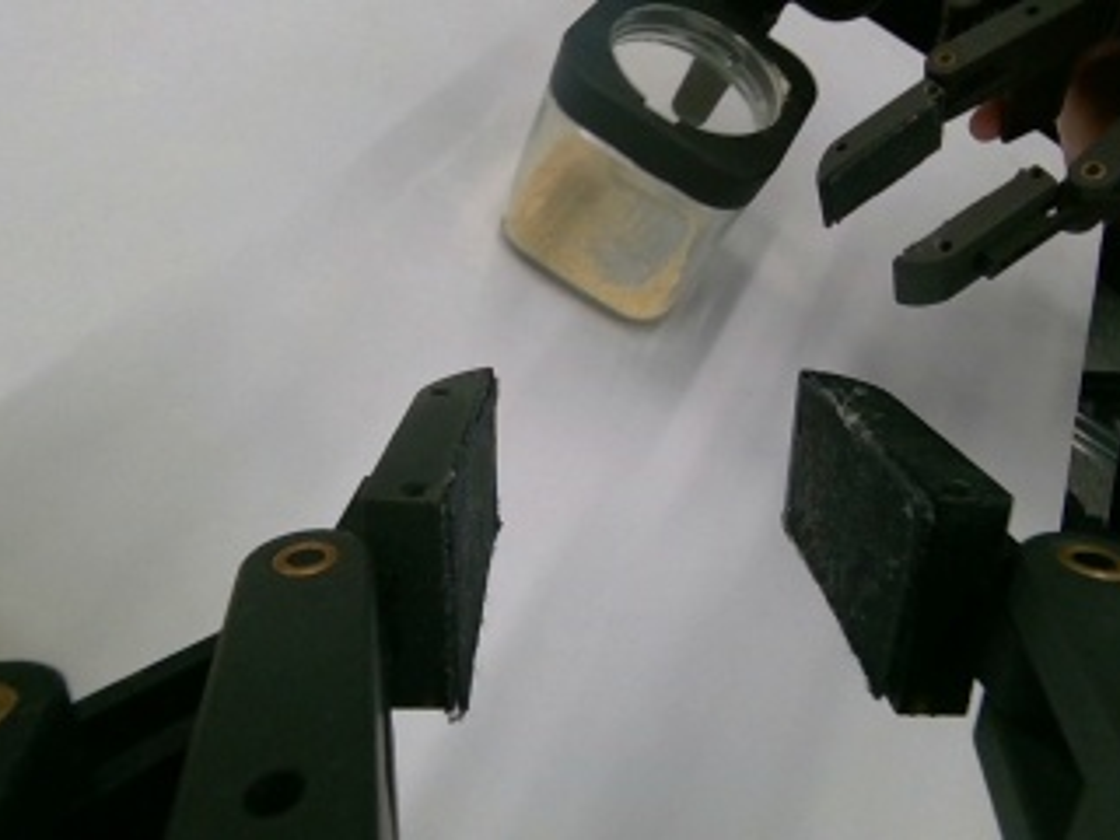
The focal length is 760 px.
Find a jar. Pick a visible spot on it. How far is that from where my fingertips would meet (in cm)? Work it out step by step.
Where the fingertips would meet: at (638, 434), depth ≈ 11.2 cm
Jar: at (652, 166), depth ≈ 22.1 cm
Ahead = object depth - fingertip depth = 22.1 - 11.2 = 10.9 cm
Right of the fingertips ≈ 1.4 cm
Down from the fingertips ≈ -7.6 cm
Distance = √(ahead² + right² + down²) = √(10.9² + 1.4² + (-7.6)²) = 13.4 cm
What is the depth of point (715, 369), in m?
0.287
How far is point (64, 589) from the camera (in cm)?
18.9
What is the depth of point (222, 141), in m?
0.263
